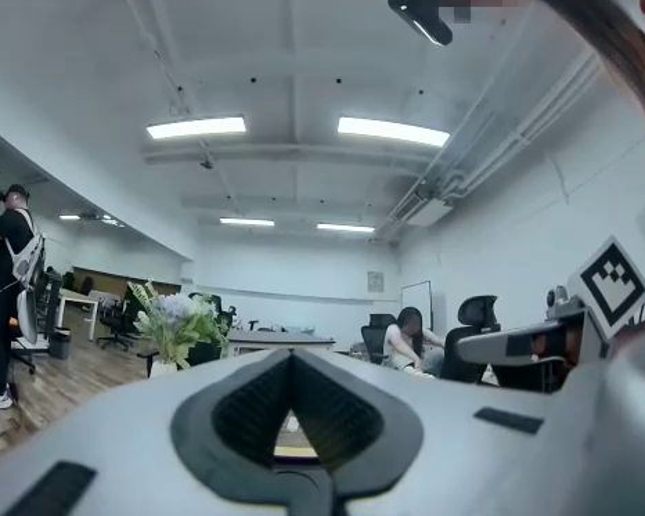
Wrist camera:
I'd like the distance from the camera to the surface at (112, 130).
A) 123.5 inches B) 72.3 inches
B
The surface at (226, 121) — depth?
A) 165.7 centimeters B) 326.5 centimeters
A
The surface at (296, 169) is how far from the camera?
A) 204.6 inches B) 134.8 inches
B
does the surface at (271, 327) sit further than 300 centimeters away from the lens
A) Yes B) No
A
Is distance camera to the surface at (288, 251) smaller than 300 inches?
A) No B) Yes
B
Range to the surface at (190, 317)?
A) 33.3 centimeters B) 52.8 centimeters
A
